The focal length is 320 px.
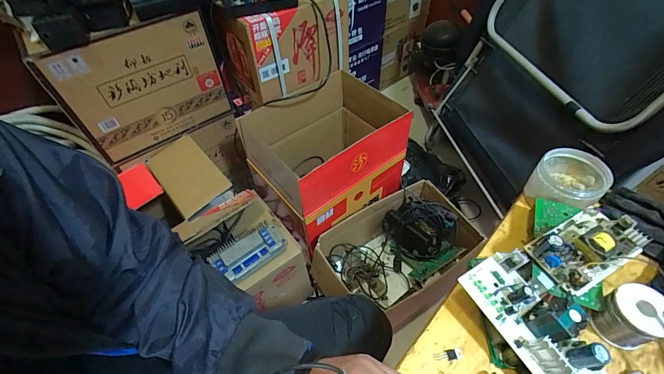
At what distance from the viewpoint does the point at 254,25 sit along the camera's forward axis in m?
0.716

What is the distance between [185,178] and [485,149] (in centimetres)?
84.5

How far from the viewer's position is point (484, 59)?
2.999 feet

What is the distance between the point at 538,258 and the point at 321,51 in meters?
0.730

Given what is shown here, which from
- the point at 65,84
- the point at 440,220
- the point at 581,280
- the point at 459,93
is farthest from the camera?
the point at 459,93

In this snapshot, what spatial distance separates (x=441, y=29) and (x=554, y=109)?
64.3cm

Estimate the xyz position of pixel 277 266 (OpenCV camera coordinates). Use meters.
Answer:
(-0.121, 0.174, 0.699)

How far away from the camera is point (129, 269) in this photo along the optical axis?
29.5 centimetres

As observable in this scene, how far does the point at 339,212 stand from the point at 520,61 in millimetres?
583

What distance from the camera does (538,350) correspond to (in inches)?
11.90

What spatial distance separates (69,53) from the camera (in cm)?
66.2

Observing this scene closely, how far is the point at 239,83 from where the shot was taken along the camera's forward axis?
927 millimetres

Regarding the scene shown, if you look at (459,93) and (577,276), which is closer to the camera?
(577,276)

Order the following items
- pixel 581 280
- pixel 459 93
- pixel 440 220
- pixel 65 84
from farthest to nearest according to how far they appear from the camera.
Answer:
pixel 459 93 > pixel 440 220 > pixel 65 84 > pixel 581 280

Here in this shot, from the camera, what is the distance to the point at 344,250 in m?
0.958

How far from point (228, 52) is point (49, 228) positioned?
2.457 ft

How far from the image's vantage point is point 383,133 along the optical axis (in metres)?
0.817

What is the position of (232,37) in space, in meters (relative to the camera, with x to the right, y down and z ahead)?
(-0.248, -0.373, 0.793)

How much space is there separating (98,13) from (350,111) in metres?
0.671

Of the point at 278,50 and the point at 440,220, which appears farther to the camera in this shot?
the point at 440,220

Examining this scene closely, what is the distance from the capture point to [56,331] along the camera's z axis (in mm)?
248

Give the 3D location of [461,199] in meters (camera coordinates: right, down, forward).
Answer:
(0.458, 0.046, 1.119)

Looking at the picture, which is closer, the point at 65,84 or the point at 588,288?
the point at 588,288
